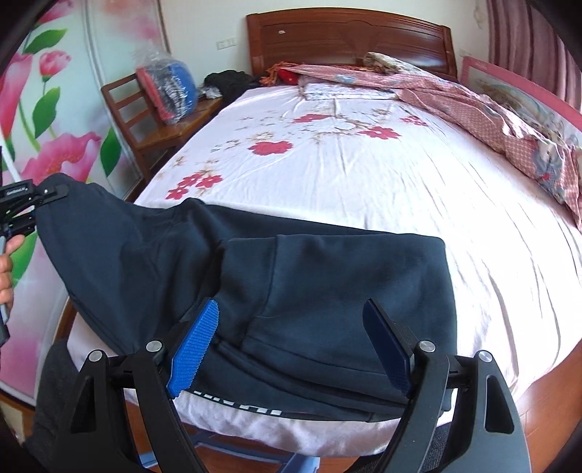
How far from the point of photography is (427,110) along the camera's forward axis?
0.686 meters

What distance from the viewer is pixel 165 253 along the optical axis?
261mm

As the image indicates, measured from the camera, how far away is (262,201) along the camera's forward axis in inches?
14.15

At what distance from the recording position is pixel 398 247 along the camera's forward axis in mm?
220

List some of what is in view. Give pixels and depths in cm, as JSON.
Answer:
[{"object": "pants", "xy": [327, 291], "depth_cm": 20.9}]

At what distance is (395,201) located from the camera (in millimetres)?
331

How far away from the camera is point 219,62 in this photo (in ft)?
4.554

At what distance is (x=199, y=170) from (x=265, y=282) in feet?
1.233

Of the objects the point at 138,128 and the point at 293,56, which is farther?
the point at 293,56

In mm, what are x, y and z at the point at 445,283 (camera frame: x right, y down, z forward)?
(161, 42, 193)

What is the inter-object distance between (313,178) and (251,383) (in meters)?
0.334

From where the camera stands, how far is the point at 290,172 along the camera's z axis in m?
0.411

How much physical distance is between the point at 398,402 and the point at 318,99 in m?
1.006

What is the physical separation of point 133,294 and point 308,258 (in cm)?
22.8

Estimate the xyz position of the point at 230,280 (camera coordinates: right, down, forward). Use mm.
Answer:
(-63, 38, 223)

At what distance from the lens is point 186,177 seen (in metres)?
0.458

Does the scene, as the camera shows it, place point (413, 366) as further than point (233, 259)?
No

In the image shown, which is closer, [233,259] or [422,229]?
[233,259]
